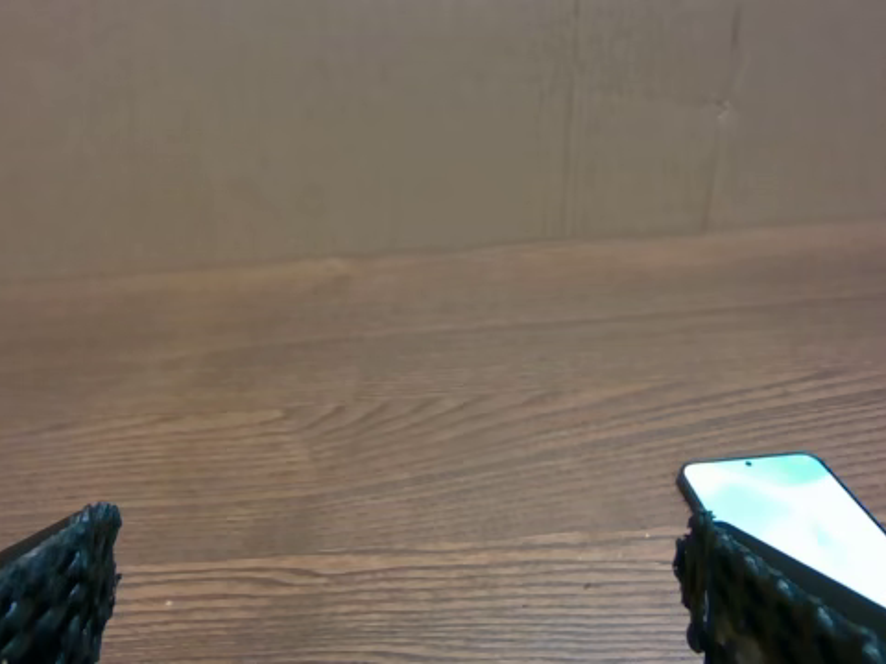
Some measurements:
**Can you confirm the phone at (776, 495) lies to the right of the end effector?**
Yes

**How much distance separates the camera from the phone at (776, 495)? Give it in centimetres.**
It's about 29.7 cm away.

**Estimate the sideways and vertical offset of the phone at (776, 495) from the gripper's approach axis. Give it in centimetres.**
You'd move 18.5 cm to the right and 13.1 cm down.

